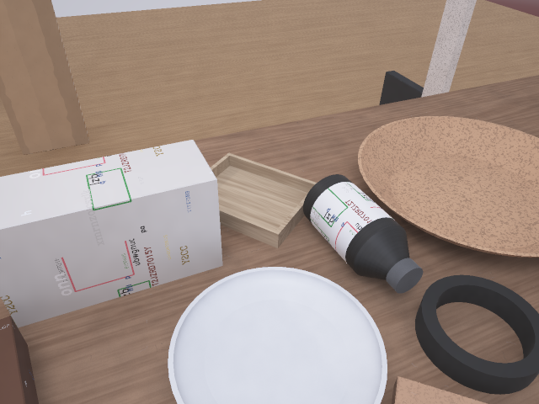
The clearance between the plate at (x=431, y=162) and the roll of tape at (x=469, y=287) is 3 cm.
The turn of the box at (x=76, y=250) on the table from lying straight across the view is 24°.
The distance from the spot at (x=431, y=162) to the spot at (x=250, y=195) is 26 cm.
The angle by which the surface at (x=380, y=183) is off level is 37°.
